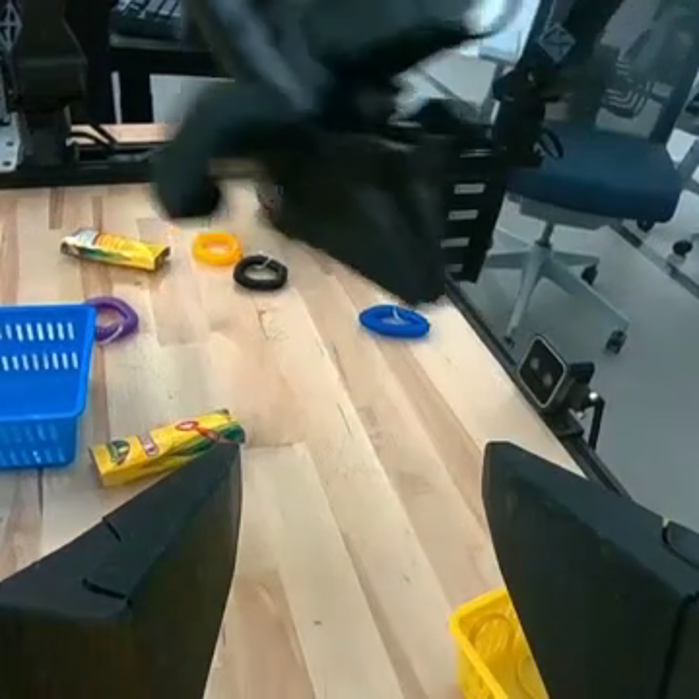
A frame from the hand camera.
Between the yellow bin at (488,639) and the image centre, which has the smaller pixel x-coordinate, the object or the centre?
A. the centre
B. the object
Answer: A
Suppose the lens faces south horizontally: is the yellow crayon pack at (134,457) more to the east or west of the image centre?
A. west
B. east
Answer: B
Which half of a non-mirrored copy of this photo contains the yellow crayon pack at (134,457), right or left?
A. left
B. right
Answer: A
